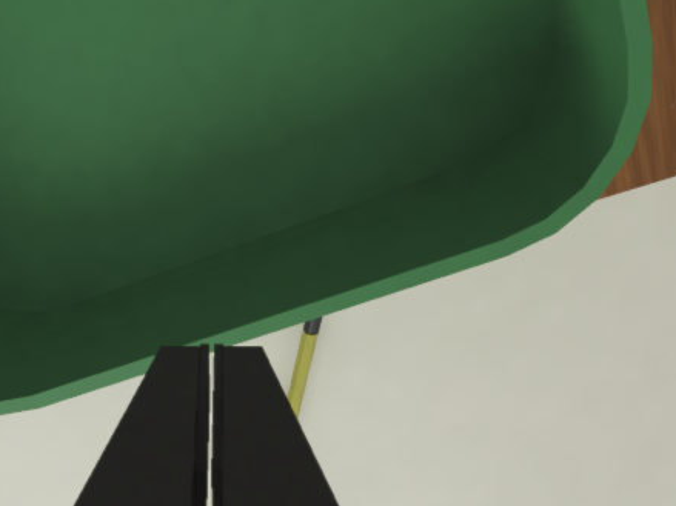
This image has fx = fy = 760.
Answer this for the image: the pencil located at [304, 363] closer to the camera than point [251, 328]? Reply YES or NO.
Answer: NO
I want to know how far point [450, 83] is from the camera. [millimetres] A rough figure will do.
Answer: Approx. 280 mm
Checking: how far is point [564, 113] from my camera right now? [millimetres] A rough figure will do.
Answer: Approx. 264 mm
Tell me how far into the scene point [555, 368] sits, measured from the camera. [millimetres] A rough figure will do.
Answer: Approx. 350 mm
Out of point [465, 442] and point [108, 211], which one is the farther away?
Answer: Point [465, 442]
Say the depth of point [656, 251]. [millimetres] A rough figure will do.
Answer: Approx. 325 mm
